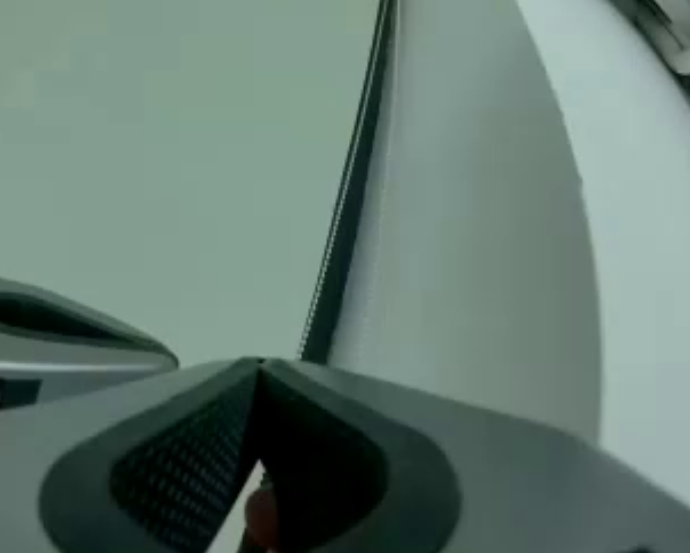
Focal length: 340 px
| farther from lens, the point at (23, 398) or the point at (535, 156) | The point at (535, 156) |
| the point at (460, 39) camera depth | 28.3 cm |
| camera distance the point at (236, 327) minus the point at (448, 437) | 22.1 cm |
| the point at (172, 238) depth (from camera) | 27.5 cm |
| camera depth of the point at (49, 97) | 22.3 cm |
| Euclidean the point at (236, 327)–the point at (448, 437) | 24.8 cm |
